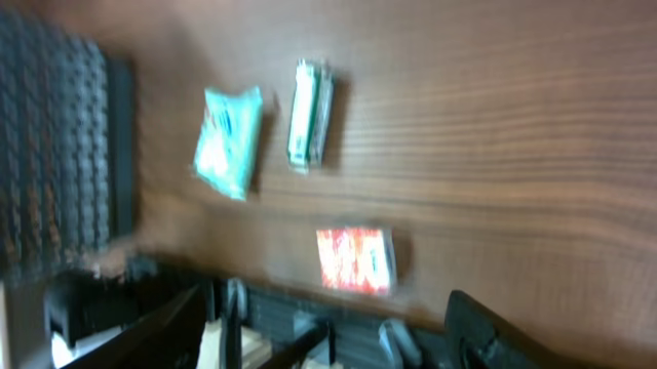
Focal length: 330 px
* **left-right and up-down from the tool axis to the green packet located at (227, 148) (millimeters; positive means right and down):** [-117, 53]
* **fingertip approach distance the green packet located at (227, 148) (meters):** 0.298
